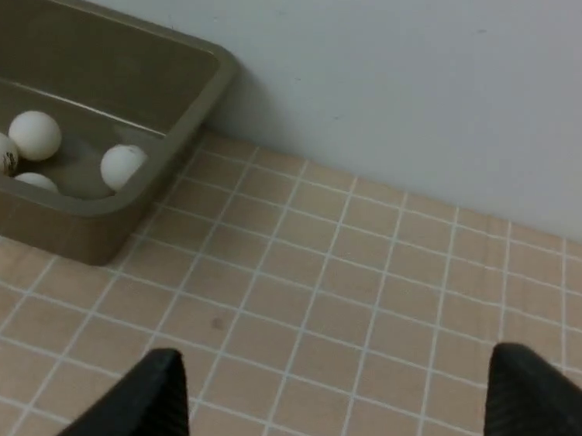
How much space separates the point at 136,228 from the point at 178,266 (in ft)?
0.173

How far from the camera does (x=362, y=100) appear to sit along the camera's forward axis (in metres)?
0.591

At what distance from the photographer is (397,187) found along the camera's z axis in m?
0.635

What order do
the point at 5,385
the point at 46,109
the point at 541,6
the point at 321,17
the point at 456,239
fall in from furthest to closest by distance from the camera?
the point at 46,109
the point at 456,239
the point at 321,17
the point at 541,6
the point at 5,385

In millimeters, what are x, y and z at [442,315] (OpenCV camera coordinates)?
(115, 74, 529)

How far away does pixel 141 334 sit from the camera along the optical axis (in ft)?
1.592

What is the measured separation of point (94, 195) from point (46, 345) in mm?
150

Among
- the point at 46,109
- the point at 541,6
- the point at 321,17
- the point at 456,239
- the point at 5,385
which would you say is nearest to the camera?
the point at 5,385

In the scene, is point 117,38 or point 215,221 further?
point 117,38

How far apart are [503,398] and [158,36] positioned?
542 millimetres

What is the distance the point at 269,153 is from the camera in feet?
2.127

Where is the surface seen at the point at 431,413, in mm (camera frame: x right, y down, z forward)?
(93, 130, 464)

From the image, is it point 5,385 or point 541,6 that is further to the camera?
point 541,6

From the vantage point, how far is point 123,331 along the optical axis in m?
0.486

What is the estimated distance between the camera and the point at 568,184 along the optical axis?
0.577 m

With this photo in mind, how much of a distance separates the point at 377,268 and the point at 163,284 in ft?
0.549

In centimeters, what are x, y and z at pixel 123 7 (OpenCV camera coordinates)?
(-14.5, -18.3, 61.6)

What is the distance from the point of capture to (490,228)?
0.609m

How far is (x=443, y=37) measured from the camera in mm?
531

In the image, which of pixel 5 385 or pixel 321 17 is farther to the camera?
pixel 321 17

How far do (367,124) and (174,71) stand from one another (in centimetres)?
17.3

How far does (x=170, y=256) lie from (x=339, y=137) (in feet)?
0.617

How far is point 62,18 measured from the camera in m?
0.619
